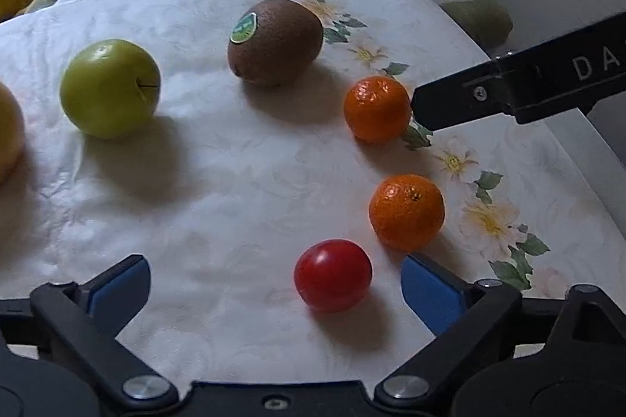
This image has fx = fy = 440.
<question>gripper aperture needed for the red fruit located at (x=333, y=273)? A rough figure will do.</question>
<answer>3 cm</answer>
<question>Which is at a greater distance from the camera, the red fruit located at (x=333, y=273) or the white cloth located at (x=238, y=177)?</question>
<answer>the white cloth</answer>
